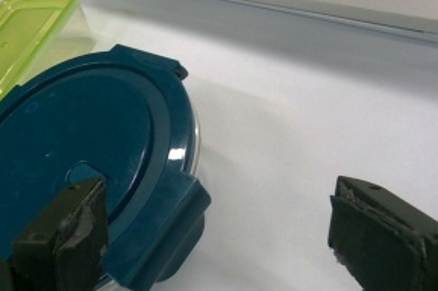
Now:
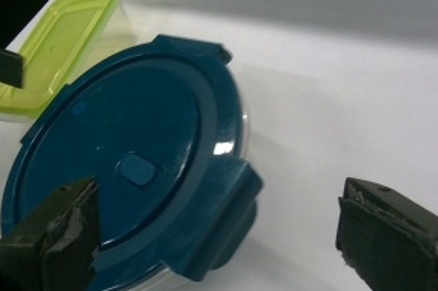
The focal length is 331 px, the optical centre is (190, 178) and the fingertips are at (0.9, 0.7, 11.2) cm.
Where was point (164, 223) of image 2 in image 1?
[112, 235]
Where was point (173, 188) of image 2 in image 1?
[123, 200]
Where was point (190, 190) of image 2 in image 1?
[140, 202]
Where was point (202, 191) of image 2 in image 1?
[151, 204]
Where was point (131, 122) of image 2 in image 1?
[83, 130]
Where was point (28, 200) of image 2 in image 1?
out of view
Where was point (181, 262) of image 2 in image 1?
[127, 275]
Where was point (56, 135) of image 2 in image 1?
[4, 137]
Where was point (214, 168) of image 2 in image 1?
[164, 183]
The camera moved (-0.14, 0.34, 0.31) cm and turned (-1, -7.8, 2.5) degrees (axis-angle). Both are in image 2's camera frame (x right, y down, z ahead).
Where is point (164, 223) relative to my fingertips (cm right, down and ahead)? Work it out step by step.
In image 1: (112, 235)
Lens distortion: small
Corrected for the turn = (112, 235) rotated by (1, 7.8, -2.5) degrees = (161, 230)
Disparity in y = 230 - 223 = 7 px, too small to triangulate
Depth ≈ 13.1 cm
Right of the camera = (x - centre x) · depth / focal length = (164 - 190) · 13.1 / 331 = -1.0 cm
Down from the camera = (y - centre y) · depth / focal length = (223 - 178) · 13.1 / 331 = 1.8 cm
Offset = (right, down, depth) - fingertips = (-1.0, 1.8, 13.1) - (0.9, 0.7, 11.2) = (-1.9, 1.1, 1.9) cm
Between the fingers? maybe
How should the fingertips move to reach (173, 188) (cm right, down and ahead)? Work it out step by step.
In image 1: (123, 200)
Lens distortion: small
Corrected for the turn = (123, 200) rotated by (1, 7.8, -2.5) degrees = (170, 196)
Disparity in y = 196 - 188 = 8 px, too small to triangulate
Depth ≈ 13.7 cm
Right of the camera = (x - centre x) · depth / focal length = (173 - 190) · 13.7 / 331 = -0.7 cm
Down from the camera = (y - centre y) · depth / focal length = (188 - 178) · 13.7 / 331 = 0.4 cm
Offset = (right, down, depth) - fingertips = (-0.7, 0.4, 13.7) - (0.9, 0.7, 11.2) = (-1.6, -0.3, 2.5) cm
Between the fingers? no
